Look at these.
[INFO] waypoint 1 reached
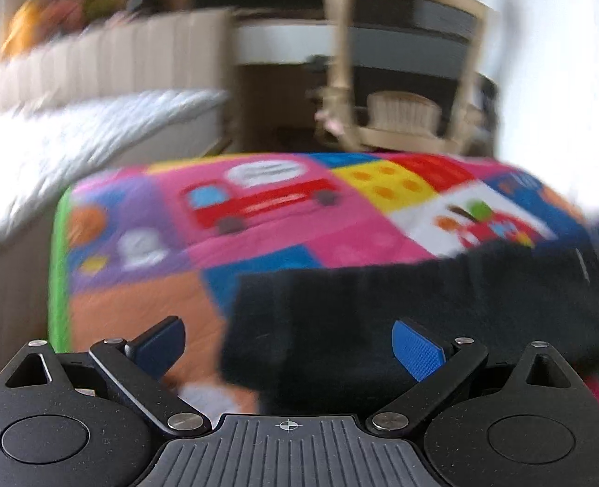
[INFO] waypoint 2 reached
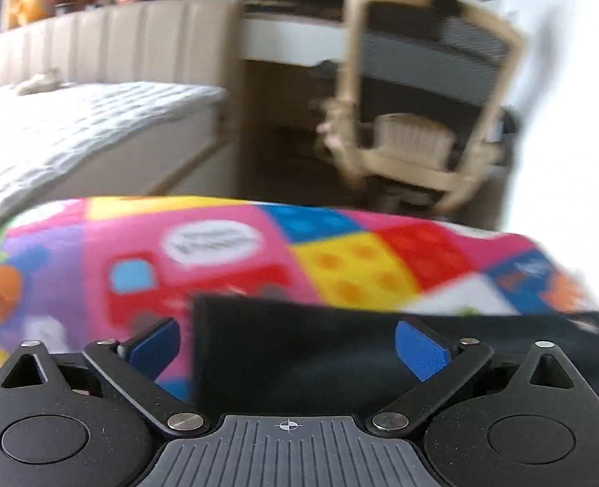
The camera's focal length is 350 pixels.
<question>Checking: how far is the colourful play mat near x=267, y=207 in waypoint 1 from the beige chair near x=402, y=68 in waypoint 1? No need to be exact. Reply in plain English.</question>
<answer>Measured point to point, the colourful play mat near x=267, y=207 in waypoint 1 and the beige chair near x=402, y=68 in waypoint 1 are 81 cm apart.</answer>
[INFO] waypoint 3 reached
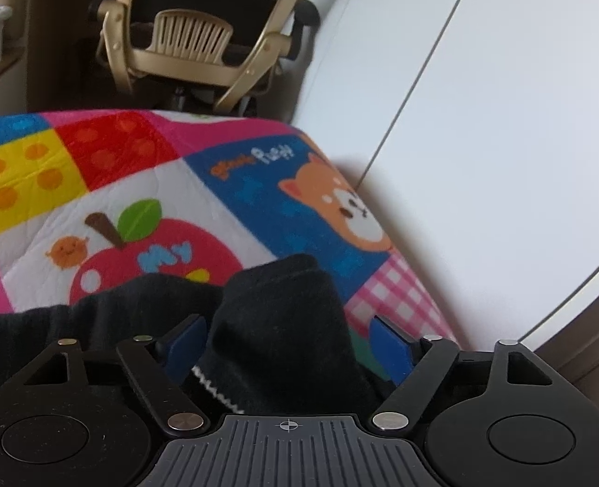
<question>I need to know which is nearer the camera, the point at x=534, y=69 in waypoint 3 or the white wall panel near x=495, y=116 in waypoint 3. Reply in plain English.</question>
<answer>Measured from the camera, the closer of the point at x=534, y=69 in waypoint 3 and the white wall panel near x=495, y=116 in waypoint 3 is the point at x=534, y=69 in waypoint 3.</answer>
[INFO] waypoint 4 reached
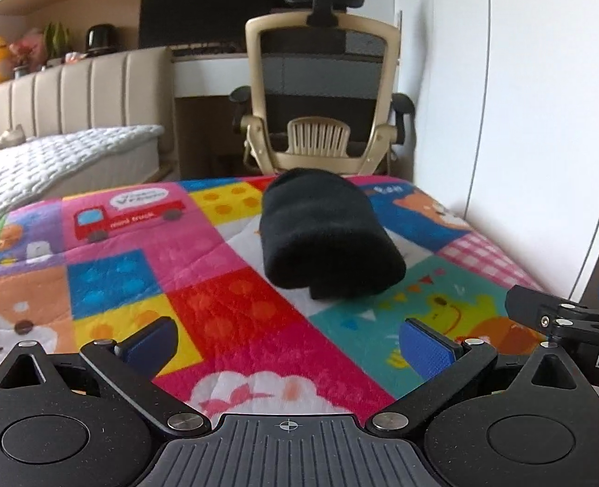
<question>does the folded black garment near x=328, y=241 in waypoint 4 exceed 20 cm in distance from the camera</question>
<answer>Yes.</answer>
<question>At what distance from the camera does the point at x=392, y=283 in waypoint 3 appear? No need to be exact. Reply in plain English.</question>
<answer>The range from the camera to the point at x=392, y=283 in waypoint 3 is 30 cm.</answer>
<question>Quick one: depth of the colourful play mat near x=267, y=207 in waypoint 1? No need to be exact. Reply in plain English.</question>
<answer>Seen from the camera, the colourful play mat near x=267, y=207 in waypoint 1 lies at a depth of 33 cm.</answer>
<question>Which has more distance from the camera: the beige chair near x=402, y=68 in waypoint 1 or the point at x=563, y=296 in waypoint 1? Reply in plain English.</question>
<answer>Of the point at x=563, y=296 in waypoint 1 and the beige chair near x=402, y=68 in waypoint 1, the one sitting further away is the beige chair near x=402, y=68 in waypoint 1.</answer>
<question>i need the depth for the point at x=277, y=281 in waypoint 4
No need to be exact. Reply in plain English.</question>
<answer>The distance between the lens and the point at x=277, y=281 in waypoint 4 is 30 cm.</answer>
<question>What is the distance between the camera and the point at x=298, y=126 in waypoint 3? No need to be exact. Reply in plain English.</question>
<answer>The distance from the camera to the point at x=298, y=126 in waypoint 3 comes out to 87 cm.</answer>
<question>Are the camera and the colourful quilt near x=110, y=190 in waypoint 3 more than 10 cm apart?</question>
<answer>Yes.</answer>
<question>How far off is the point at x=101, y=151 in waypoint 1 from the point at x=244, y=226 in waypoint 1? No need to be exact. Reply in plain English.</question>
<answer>Going straight from the point at x=244, y=226 in waypoint 1 to the point at x=101, y=151 in waypoint 1 covers 45 cm.</answer>
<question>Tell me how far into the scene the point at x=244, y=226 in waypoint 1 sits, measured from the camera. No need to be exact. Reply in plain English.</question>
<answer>Seen from the camera, the point at x=244, y=226 in waypoint 1 lies at a depth of 30 cm.</answer>
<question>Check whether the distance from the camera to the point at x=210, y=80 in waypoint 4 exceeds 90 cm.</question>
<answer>Yes.</answer>
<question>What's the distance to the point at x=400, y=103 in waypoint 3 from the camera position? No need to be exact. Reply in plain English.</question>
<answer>The camera is separated from the point at x=400, y=103 in waypoint 3 by 50 cm.</answer>
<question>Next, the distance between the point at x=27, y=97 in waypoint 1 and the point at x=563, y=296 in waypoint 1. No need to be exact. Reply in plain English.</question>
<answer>Straight-line distance, the point at x=27, y=97 in waypoint 1 to the point at x=563, y=296 in waypoint 1: 195 cm.</answer>
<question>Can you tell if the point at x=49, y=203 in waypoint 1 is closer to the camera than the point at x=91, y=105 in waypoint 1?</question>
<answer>Yes.</answer>
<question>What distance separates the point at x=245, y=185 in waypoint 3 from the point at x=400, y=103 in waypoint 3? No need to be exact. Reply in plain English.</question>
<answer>The Euclidean distance from the point at x=245, y=185 in waypoint 3 to the point at x=400, y=103 in waypoint 3 measures 32 cm.</answer>
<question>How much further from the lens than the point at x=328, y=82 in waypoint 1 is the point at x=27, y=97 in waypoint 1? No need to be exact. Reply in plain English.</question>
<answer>Relative to the point at x=328, y=82 in waypoint 1, the point at x=27, y=97 in waypoint 1 is further back by 22 cm.</answer>
